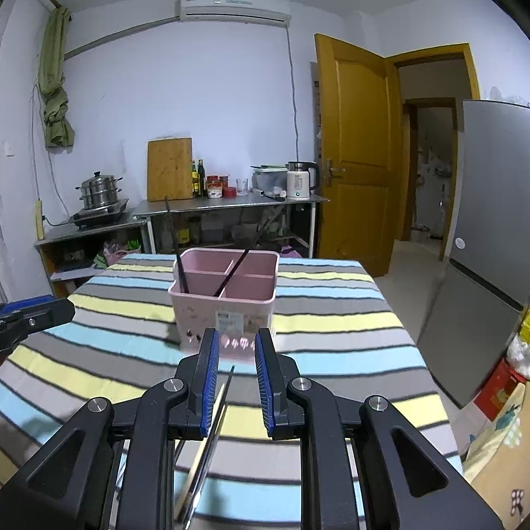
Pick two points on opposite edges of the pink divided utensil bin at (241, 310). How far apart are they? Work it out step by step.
Actual span ≈ 13.8 cm
Edges: (171, 299), (273, 307)
Span in the image = √((273 − 171)² + (307 − 299)²) = 102 px
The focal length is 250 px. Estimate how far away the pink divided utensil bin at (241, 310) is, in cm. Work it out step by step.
Depth = focal length × actual span / span in the image = 250 × 13.8 / 102 = 33.8 cm
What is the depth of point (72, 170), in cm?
142.2
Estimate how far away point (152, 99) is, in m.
1.37
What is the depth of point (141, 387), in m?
0.31
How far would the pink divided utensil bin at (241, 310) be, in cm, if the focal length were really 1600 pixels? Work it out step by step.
Depth = focal length × actual span / span in the image = 1600 × 13.8 / 102 = 216.5 cm
